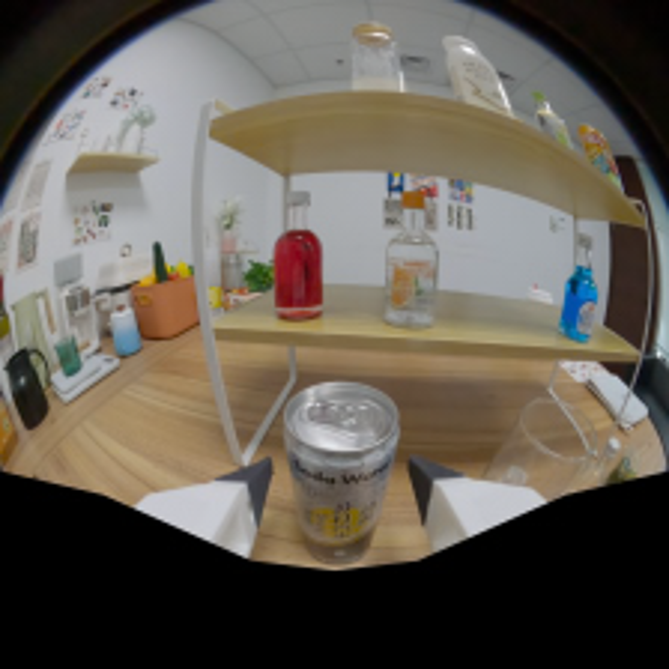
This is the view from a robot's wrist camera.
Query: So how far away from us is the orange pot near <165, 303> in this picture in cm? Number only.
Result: 54.8
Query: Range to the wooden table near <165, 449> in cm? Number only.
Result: 24.8
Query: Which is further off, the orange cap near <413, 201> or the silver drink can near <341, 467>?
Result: orange cap
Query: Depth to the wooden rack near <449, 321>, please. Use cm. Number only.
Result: 20.1
